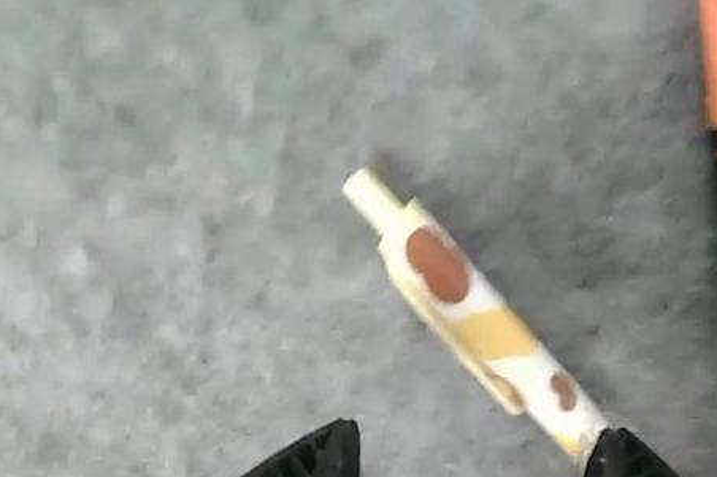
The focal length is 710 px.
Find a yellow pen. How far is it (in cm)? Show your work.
Pixel: (432, 273)
Opposite edges: (444, 341), (499, 293)
Apparent size = √((499 − 444)² + (341 − 293)²) = 73 px
Physical size ≈ 1.4 cm
Distance = focal length × physical size / apparent size = 710 × 1.4 / 73 = 13.6 cm
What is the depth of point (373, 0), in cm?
12.3
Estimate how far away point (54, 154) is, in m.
0.13
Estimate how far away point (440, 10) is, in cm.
12.4
